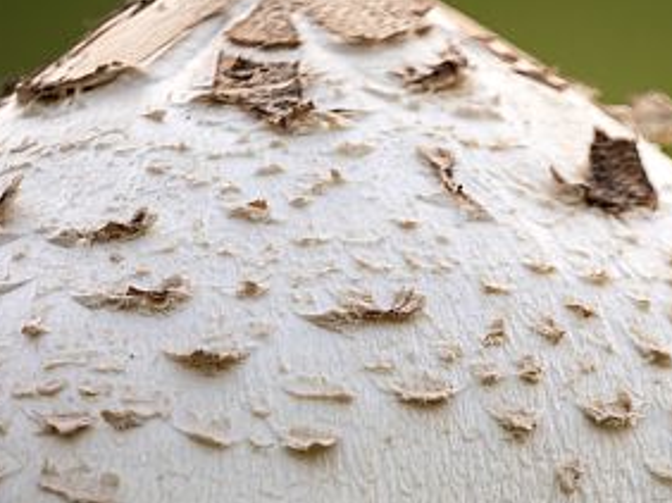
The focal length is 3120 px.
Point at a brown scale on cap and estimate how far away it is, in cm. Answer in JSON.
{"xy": [368, 311], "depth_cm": 28.9}
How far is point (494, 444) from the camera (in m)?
0.29
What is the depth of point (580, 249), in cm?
30.1
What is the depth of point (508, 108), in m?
0.32
